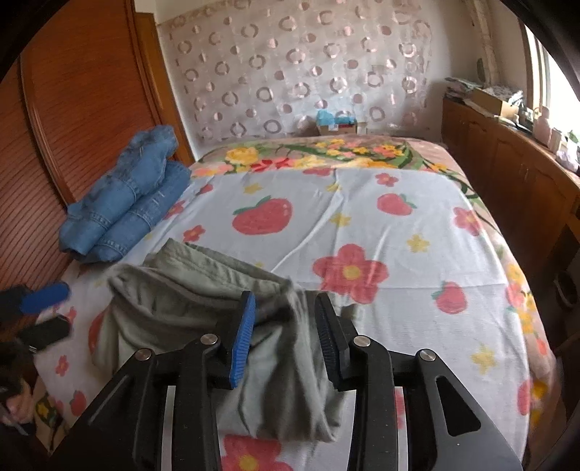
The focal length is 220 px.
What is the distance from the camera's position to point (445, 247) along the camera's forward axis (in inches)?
7.43

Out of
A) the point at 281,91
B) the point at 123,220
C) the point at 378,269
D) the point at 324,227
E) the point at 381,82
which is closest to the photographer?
the point at 378,269

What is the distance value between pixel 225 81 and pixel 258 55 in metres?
0.38

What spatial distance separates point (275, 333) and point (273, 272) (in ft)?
0.23

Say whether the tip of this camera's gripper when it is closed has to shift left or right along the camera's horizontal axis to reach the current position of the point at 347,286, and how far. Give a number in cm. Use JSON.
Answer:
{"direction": "right", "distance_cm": 5.3}

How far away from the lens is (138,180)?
281mm

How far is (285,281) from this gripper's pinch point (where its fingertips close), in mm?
56

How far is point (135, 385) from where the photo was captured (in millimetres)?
47

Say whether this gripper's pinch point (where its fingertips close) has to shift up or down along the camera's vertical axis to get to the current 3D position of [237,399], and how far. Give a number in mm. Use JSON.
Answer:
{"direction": "down", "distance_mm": 65}

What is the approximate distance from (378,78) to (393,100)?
0.737ft

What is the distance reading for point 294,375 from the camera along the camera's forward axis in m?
0.12

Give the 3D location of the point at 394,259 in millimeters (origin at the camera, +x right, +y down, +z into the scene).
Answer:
(105, 18, 194)

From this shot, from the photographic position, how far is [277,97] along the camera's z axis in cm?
163.7

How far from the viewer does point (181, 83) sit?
1.57m

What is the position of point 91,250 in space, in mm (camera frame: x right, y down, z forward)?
(-272, 15, 229)

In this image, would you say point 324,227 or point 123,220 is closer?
point 324,227

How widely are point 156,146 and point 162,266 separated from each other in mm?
232

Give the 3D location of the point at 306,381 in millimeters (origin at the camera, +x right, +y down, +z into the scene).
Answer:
(14, 87, 118)

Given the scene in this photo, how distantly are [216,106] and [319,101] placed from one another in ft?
3.10

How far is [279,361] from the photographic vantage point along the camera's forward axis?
133 mm

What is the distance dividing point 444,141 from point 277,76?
1562mm

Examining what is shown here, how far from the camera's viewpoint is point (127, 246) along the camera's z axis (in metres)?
0.26

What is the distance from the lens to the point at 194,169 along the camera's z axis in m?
1.11

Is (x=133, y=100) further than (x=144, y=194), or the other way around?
(x=133, y=100)

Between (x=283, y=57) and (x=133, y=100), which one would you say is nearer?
(x=133, y=100)

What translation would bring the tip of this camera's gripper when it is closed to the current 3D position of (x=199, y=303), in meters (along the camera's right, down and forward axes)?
(-0.065, 0.011, 0.028)

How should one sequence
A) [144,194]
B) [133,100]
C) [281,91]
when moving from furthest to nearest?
[281,91], [133,100], [144,194]
